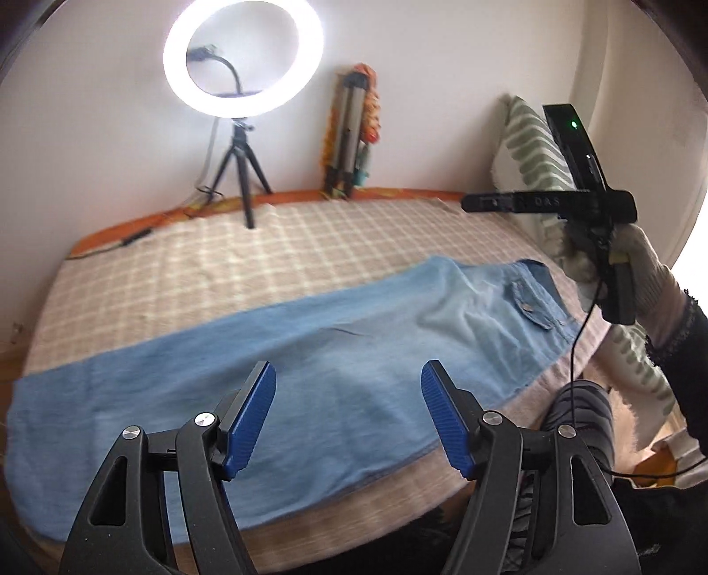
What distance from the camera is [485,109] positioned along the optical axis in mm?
607

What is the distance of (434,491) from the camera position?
0.657 feet

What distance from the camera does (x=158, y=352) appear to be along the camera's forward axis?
26.3cm

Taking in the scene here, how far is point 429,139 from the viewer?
2.089ft

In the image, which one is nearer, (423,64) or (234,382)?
(234,382)

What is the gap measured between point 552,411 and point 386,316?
276mm

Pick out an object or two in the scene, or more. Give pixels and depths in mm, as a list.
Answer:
- buttoned back pocket [536, 305]: 398 mm
- striped pillow [527, 146]: 631 mm

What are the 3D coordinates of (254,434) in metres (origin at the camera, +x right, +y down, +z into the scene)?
(-0.033, 0.049, 0.082)

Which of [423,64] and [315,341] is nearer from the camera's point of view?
[315,341]

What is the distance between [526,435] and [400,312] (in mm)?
298

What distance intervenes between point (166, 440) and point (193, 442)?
0.012 m

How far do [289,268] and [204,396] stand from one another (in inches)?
8.85

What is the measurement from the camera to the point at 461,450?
68mm

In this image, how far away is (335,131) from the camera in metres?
0.533

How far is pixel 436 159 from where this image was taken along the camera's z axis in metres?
0.687

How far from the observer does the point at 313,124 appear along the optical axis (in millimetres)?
522

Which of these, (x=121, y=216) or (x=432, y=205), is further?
(x=432, y=205)

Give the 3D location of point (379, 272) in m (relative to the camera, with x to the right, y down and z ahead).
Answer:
(0.047, -0.031, 0.431)
